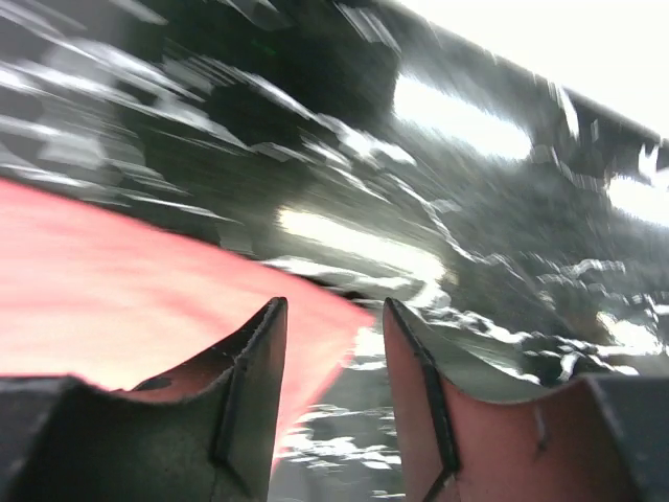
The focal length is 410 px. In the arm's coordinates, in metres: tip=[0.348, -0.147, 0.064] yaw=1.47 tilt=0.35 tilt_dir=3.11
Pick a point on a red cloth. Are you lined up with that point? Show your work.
Red cloth: at (110, 298)
Where the gripper would land: (337, 244)
Error right in the image ≈ -0.117 m
Error up in the image ≈ -0.030 m
Image right, in the arm's axes = (cos(yaw), sin(yaw)) = (cos(1.47), sin(1.47)) = (0.101, 0.995)
Image up, in the arm's axes = (-sin(yaw), cos(yaw)) = (-0.995, 0.101)
Move = error right × image right + error up × image up = -0.117 × (0.101, 0.995) + (-0.030) × (-0.995, 0.101) = (0.018, -0.119) m
New position = tip + move = (0.348, -0.147) + (0.018, -0.119) = (0.366, -0.266) m
Distance to move = √(0.018² + (-0.119)²) = 0.120 m
Lined up (within 0.02 m)? 0.120 ≥ 0.02, so no
